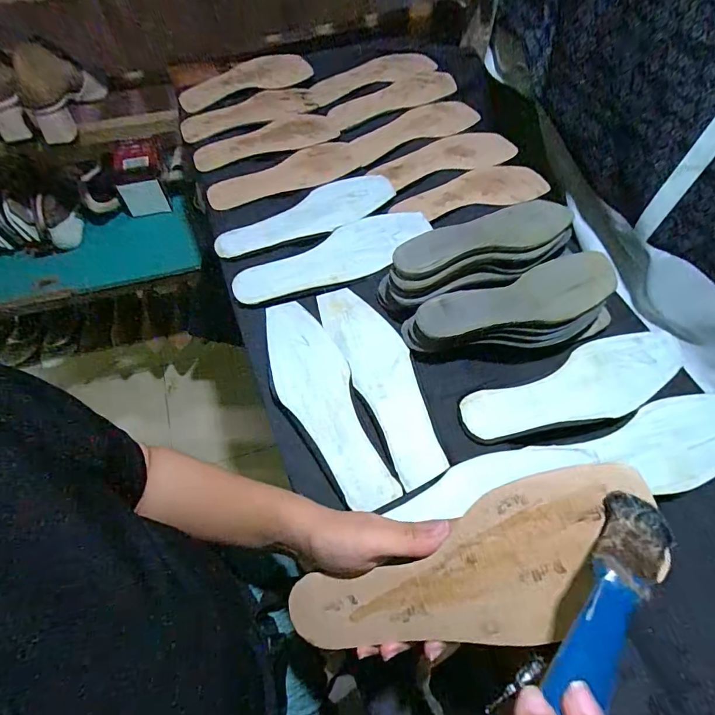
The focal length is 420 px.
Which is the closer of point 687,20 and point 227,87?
point 687,20

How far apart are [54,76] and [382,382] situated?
77.4cm

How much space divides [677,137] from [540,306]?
343mm

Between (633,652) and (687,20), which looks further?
(687,20)

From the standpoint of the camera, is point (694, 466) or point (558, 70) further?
point (558, 70)

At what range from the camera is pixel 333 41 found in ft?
2.86

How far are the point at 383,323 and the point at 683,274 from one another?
19.39 inches

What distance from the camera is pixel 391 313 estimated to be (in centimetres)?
51.6

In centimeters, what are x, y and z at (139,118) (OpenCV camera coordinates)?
(-40.1, -43.8, 78.0)

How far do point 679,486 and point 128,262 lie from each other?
3.692ft

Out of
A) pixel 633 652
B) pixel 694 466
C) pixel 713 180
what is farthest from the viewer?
pixel 713 180

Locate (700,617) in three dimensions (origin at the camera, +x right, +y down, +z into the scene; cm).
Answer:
(31.3, 23.7, 38.7)

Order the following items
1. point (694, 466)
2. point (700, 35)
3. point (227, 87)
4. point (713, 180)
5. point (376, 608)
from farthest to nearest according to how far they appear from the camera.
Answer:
point (227, 87) > point (713, 180) > point (700, 35) > point (694, 466) > point (376, 608)

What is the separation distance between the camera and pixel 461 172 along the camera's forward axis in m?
0.66

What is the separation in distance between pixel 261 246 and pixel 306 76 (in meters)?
0.44

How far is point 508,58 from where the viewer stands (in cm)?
83.2

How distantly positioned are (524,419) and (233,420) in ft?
4.08

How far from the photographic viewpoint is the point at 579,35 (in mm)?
663

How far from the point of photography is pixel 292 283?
54.8cm

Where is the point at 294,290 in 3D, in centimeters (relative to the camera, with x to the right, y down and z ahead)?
(-8.1, -8.6, 54.6)

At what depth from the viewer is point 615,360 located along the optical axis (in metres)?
0.49

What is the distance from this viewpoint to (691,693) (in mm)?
360

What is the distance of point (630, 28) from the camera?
590 mm
